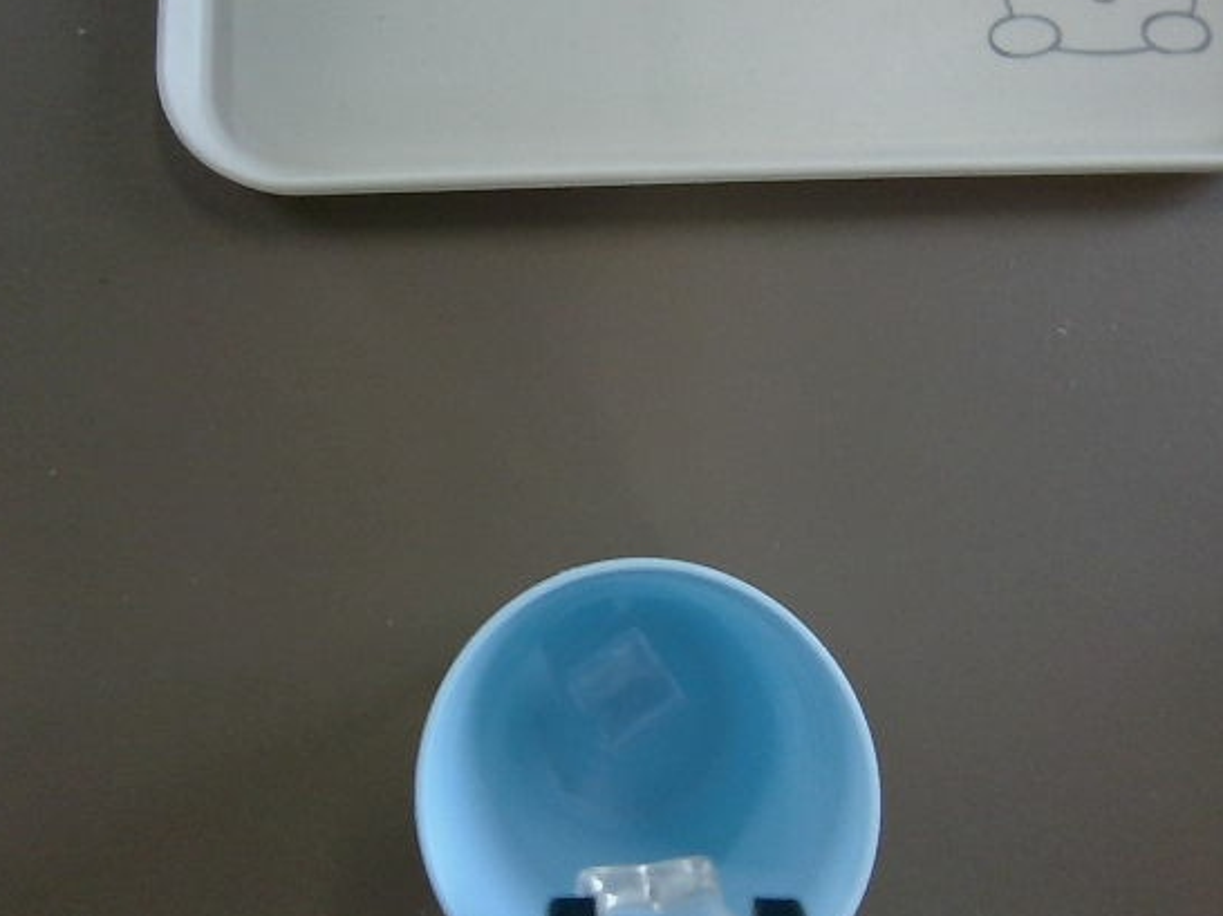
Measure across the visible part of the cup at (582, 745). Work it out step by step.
Real size: about 7.6 cm
Edges: (419, 745), (874, 745)
Size in the image = 874 - 419 = 455 px
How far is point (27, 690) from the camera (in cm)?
25.3
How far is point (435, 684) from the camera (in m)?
0.254
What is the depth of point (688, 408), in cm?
26.4
